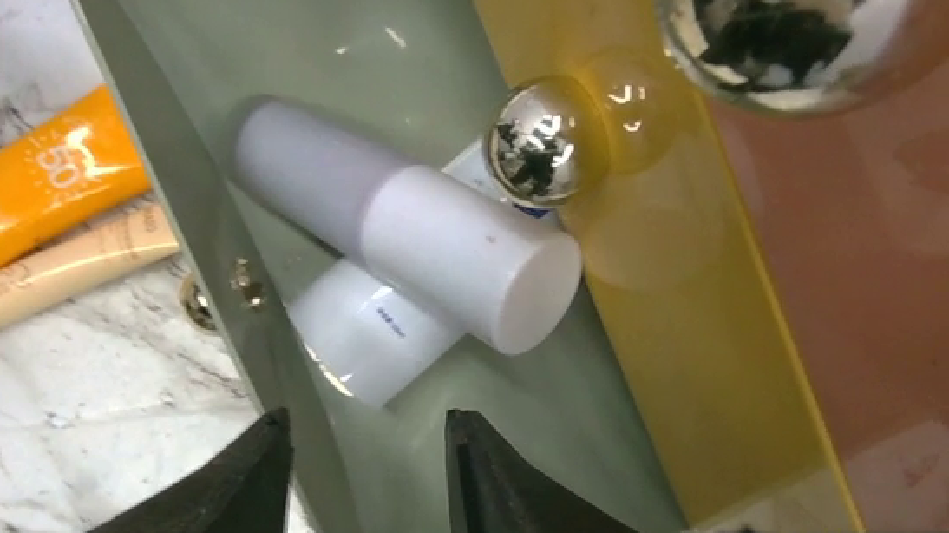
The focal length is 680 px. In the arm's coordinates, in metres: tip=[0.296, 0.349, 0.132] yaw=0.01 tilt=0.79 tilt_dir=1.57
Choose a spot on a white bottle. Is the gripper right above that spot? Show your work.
White bottle: pixel (372, 210)
Where the gripper would land: (378, 391)
Offset right in the image ≈ 0.000 m
Offset up in the image ≈ 0.051 m
Image right, in the arm's axes = (cos(yaw), sin(yaw)) = (cos(0.01), sin(0.01)) = (1.000, 0.010)
Image up, in the arm's axes = (-sin(yaw), cos(yaw)) = (-0.010, 1.000)
Move = offset right × image right + offset up × image up = 0.000 × (1.000, 0.010) + 0.051 × (-0.010, 1.000) = (-0.001, 0.051) m
Goal = tip + move = (0.296, 0.349) + (-0.001, 0.051) = (0.295, 0.400) m
Length of the move = √((-0.001)² + 0.051²) = 0.051 m
Lined up (within 0.02 m)? 0.051 ≥ 0.02, so no
